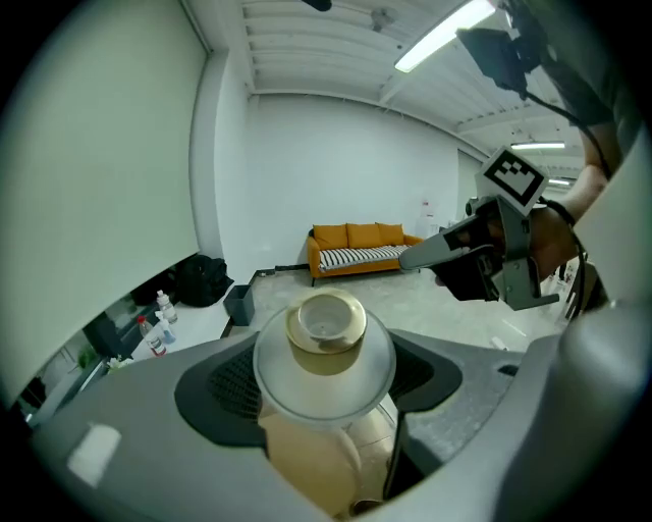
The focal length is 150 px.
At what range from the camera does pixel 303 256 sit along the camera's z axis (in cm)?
244.2

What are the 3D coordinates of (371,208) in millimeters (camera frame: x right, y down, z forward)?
(773, -816, 2398)

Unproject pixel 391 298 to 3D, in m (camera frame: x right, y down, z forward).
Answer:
(0.774, 0.458, 1.652)

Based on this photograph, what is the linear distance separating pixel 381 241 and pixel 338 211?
80.8 centimetres

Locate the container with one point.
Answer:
[323, 342]

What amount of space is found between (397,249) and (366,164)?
1.416 m

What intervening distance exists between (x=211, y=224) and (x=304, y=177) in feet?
4.840

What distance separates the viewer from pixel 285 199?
210.8cm

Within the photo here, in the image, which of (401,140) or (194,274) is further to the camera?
(401,140)

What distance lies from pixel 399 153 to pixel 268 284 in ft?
9.935

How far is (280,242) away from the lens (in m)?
2.289

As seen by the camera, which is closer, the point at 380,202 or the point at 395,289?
the point at 395,289

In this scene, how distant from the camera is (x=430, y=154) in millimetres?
2339

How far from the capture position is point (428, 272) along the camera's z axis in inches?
89.34

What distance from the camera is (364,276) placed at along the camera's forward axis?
2223mm

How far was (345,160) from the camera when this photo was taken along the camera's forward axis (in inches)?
82.81

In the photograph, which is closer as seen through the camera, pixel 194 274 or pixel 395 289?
pixel 194 274

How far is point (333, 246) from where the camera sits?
2190 mm
